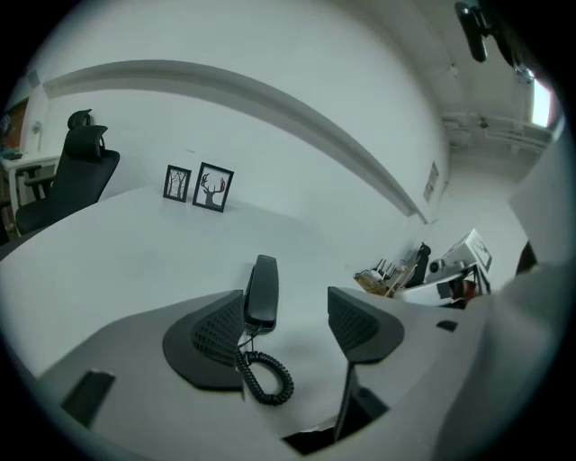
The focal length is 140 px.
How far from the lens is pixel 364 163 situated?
3.368 ft

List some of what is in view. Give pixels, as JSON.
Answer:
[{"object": "coiled cord", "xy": [265, 377]}]

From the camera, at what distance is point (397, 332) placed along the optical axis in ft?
0.11

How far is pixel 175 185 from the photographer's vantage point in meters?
0.48

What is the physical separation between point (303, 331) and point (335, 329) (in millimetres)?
198

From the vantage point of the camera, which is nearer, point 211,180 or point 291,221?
point 211,180

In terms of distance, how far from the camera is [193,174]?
704 millimetres

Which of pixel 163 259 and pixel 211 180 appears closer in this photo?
pixel 163 259

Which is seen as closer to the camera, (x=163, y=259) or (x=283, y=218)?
(x=163, y=259)

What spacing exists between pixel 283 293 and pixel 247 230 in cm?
32.3

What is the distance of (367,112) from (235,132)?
0.93 m

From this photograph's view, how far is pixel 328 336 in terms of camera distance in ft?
0.75

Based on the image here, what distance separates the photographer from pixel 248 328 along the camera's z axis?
0.17 meters

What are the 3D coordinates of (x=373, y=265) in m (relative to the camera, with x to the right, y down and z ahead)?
(1.209, 0.509, 1.680)

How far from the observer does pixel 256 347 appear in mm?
171

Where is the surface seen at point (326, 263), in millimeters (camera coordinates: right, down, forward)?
(158, 141, 532)

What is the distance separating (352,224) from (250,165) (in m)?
1.04

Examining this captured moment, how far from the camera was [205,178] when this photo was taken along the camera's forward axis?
0.52 meters
